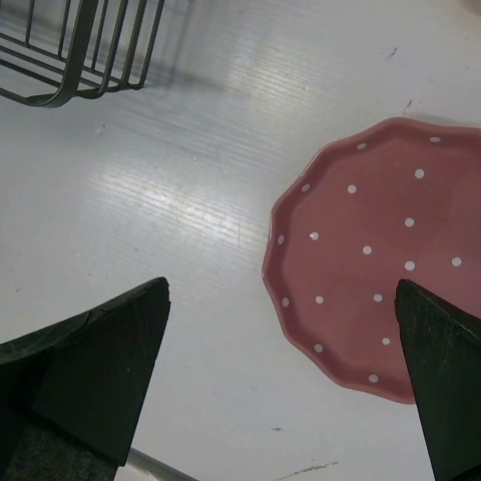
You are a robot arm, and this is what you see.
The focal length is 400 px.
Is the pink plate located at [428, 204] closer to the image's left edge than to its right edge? no
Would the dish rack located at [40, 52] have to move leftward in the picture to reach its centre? no
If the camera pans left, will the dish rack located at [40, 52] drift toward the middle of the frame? yes
